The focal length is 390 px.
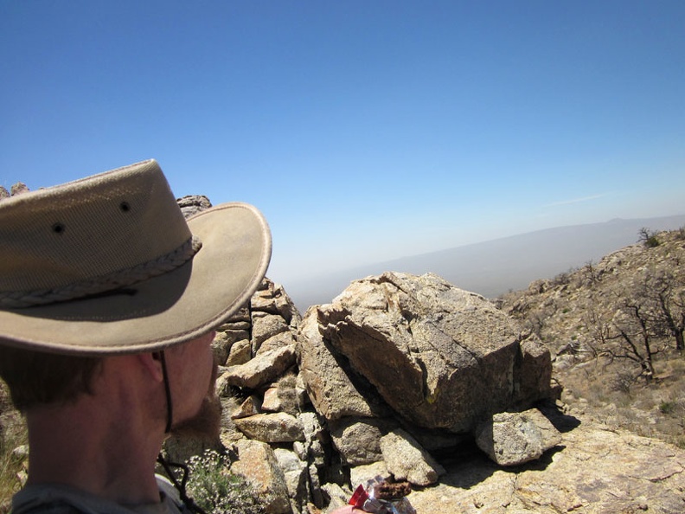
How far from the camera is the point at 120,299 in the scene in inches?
47.4

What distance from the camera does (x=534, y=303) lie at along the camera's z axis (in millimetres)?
34656

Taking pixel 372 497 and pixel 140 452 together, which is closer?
pixel 140 452

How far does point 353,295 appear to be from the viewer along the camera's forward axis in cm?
841

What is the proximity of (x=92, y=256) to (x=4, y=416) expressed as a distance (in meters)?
7.12

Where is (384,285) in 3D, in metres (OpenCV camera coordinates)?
(0.92, 0.64, 8.66)

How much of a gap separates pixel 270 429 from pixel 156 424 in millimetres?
6274

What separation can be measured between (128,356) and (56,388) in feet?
0.64

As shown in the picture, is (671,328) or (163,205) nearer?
(163,205)

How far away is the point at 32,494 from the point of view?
1.04 m

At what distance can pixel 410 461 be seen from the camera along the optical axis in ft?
21.6

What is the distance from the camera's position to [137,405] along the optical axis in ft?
4.23

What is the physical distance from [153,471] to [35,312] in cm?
73

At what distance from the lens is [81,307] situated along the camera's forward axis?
115 cm

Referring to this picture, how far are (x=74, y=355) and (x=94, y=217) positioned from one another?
0.42 m

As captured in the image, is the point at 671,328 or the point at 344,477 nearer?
the point at 344,477

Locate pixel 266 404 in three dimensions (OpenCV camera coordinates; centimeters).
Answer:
(-147, 287, 769)

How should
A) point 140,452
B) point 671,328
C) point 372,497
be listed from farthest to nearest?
point 671,328, point 372,497, point 140,452

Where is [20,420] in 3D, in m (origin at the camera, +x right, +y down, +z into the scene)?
(-4.93, 2.51, 6.04)

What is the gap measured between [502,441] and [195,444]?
5.03m

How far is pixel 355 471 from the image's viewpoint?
6.73 metres

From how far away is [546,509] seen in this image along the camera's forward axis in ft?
18.0

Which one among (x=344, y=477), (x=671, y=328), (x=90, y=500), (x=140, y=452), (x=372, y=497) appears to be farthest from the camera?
(x=671, y=328)
